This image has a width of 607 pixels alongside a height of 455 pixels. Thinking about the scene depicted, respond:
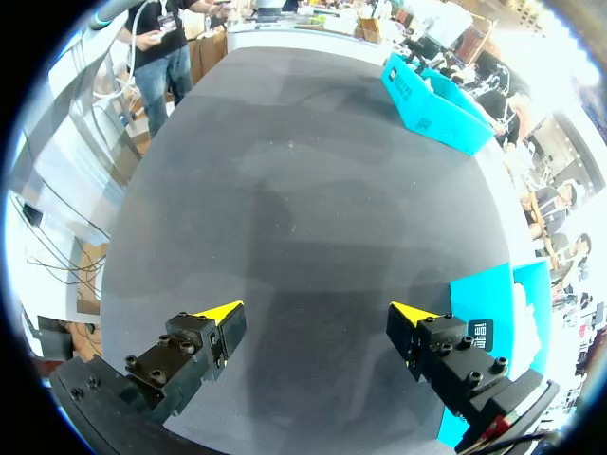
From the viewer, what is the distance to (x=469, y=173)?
18.02 inches

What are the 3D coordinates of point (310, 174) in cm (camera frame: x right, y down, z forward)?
(-1.1, -10.2, 33.7)

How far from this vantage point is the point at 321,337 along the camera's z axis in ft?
0.801

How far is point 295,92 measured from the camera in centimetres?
43.8

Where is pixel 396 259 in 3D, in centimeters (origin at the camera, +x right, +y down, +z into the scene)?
(13.1, 4.3, 30.7)

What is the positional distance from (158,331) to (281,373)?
0.190 metres

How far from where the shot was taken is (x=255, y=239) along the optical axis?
0.914 ft

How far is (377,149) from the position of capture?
0.398 meters

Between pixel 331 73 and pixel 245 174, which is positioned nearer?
pixel 245 174

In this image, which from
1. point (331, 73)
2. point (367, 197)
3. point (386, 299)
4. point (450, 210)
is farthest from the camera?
point (331, 73)

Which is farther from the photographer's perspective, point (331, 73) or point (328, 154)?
point (331, 73)

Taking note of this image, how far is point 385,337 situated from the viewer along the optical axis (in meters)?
0.256

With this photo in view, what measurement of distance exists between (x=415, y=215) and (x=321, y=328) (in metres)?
0.264

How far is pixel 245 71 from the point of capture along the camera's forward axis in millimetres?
467

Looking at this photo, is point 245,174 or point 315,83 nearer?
point 245,174

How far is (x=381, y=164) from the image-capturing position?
0.381 m

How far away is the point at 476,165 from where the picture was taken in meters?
0.493

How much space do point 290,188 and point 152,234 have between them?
0.825 ft

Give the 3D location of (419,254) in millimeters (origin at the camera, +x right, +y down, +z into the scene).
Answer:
(182, 38, 319)

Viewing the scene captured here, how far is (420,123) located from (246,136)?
445 millimetres

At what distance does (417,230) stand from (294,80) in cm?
54.1

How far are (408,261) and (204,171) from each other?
0.390 metres

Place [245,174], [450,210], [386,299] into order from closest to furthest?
[386,299] → [245,174] → [450,210]
